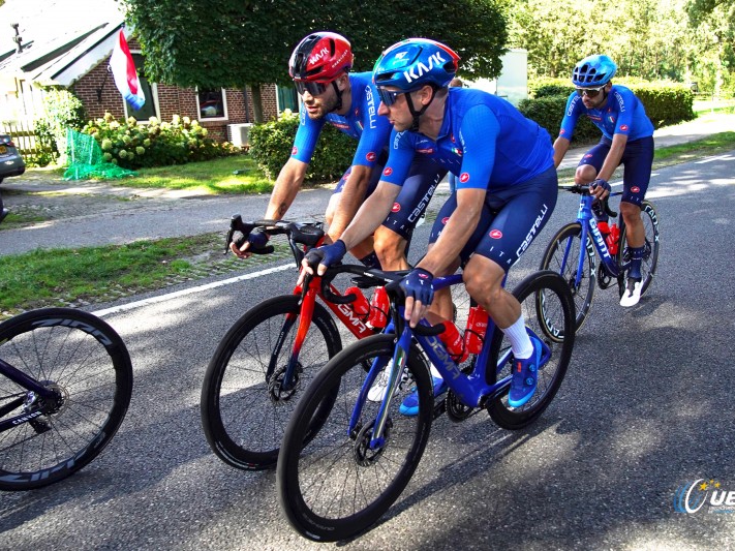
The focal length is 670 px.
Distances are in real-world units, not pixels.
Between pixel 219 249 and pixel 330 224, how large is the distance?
4.59m

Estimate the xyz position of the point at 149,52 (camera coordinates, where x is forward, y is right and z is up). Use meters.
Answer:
(15.99, -5.18, 5.31)

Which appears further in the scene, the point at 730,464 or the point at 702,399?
the point at 702,399

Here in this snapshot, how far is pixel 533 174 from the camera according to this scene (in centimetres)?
353

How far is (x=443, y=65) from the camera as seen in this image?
3026 mm

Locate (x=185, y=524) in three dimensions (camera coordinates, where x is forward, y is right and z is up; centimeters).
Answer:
(290, -78, -107)

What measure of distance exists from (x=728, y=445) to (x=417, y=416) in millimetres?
1651

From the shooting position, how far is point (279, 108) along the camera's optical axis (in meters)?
25.3

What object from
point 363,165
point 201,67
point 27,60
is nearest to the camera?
point 363,165

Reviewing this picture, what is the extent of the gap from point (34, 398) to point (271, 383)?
1.14m

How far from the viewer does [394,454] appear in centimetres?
298

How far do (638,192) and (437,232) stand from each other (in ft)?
8.92

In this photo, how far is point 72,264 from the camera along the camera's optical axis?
7.29 meters

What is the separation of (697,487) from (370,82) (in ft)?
9.03

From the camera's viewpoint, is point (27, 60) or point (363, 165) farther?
point (27, 60)

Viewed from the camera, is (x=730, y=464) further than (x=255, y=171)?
No

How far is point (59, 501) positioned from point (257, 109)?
15.5 metres

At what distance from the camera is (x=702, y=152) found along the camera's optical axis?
16.8 metres

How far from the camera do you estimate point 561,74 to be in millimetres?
42895

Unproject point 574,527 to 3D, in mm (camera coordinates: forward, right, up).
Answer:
(2771, 861, -1050)

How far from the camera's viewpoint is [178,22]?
49.2 feet

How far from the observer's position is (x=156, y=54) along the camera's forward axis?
15.9 m

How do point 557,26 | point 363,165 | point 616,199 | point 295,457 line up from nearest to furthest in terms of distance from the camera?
point 295,457 < point 363,165 < point 616,199 < point 557,26
